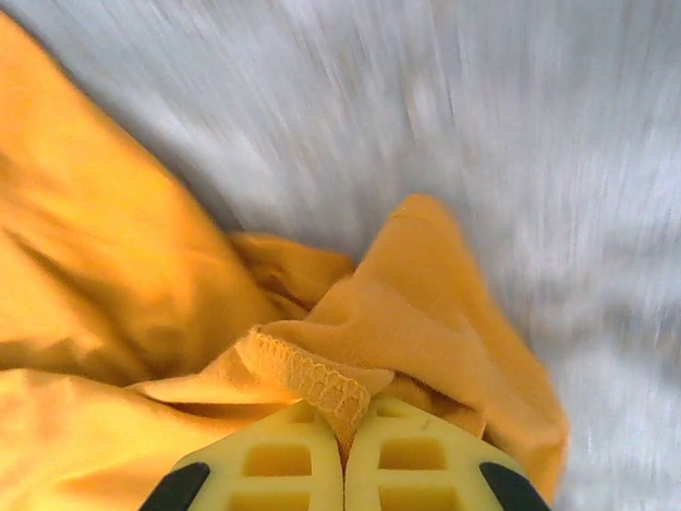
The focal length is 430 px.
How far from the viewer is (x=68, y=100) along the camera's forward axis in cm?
20.3

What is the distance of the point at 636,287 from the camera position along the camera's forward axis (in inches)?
6.76

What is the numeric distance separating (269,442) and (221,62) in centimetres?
17.1

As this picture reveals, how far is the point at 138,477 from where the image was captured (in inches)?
7.58

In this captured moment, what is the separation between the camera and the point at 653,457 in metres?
0.182

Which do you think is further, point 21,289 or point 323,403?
point 21,289

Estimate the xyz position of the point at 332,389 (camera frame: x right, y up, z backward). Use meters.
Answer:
(-0.001, -0.026, -0.082)

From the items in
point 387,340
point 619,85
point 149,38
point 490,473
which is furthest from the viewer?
point 149,38

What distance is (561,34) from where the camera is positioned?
162mm

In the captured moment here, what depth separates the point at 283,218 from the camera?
0.640ft

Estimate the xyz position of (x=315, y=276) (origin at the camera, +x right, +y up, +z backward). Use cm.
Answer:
(-1.1, -0.9, -19.1)

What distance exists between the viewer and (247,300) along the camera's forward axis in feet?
0.641

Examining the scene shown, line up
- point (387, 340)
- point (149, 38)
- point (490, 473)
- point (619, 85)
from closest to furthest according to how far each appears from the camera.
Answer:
point (490, 473) < point (387, 340) < point (619, 85) < point (149, 38)

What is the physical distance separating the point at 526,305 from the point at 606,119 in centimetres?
8.0

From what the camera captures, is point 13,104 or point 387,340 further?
point 13,104

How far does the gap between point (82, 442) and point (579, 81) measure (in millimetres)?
263

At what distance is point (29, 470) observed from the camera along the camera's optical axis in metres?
0.202

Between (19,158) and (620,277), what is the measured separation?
11.16 inches

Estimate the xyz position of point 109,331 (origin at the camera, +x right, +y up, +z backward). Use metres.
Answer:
(-0.113, -0.037, -0.207)

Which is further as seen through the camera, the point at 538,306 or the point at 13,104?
the point at 13,104

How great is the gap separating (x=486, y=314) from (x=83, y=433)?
185 millimetres

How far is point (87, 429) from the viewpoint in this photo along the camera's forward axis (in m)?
0.191

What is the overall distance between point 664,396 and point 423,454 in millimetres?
163
